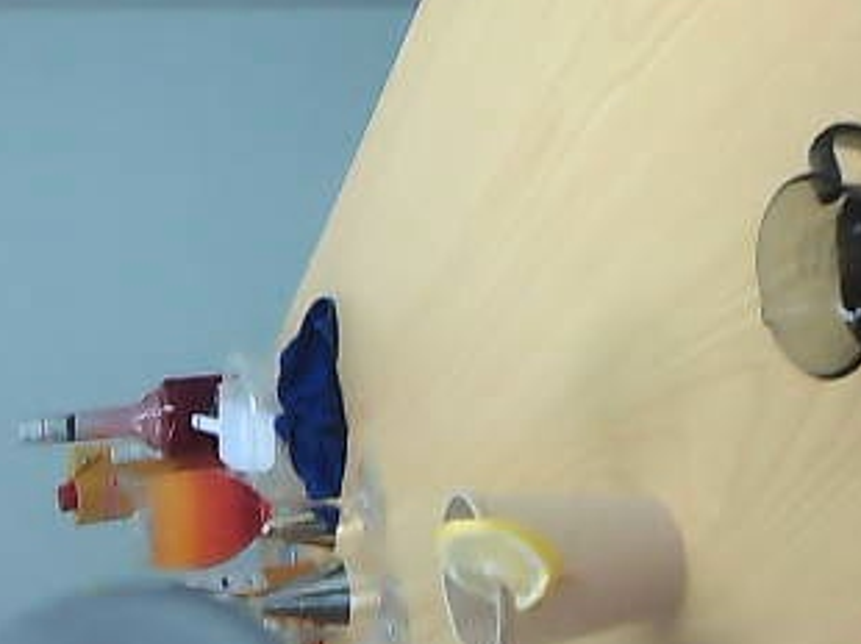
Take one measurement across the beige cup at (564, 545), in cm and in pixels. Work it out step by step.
Physical size ≈ 6.1 cm
Edges: (562, 639), (566, 494)
Size in the image = √((566 − 562)² + (639 − 494)²) = 145 px
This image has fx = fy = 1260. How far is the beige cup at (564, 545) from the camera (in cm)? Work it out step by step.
Distance = focal length × physical size / size in the image = 1260 × 6.1 / 145 = 53.0 cm
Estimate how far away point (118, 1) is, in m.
2.79
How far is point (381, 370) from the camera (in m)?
1.04
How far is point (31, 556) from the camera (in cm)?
228.3
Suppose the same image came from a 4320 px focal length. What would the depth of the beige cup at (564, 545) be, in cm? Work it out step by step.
Distance = focal length × physical size / size in the image = 4320 × 6.1 / 145 = 181.7 cm
